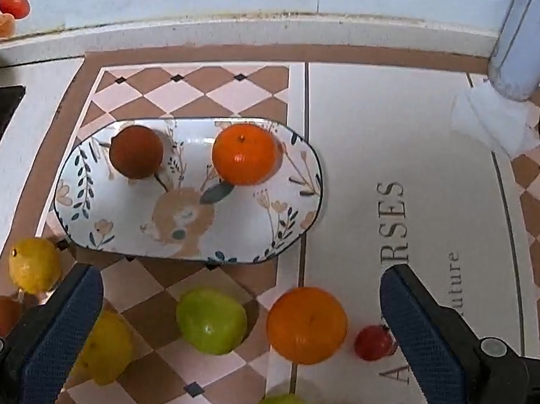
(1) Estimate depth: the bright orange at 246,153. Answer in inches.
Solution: 13.9 in, roughly.
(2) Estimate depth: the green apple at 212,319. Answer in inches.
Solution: 11.0 in, roughly.
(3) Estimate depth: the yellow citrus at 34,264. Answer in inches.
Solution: 12.5 in, roughly.
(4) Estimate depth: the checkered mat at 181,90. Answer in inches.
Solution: 18.9 in, roughly.
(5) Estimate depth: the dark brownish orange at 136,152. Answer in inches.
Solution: 14.6 in, roughly.
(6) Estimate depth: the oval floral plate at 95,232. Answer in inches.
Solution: 14.6 in, roughly.
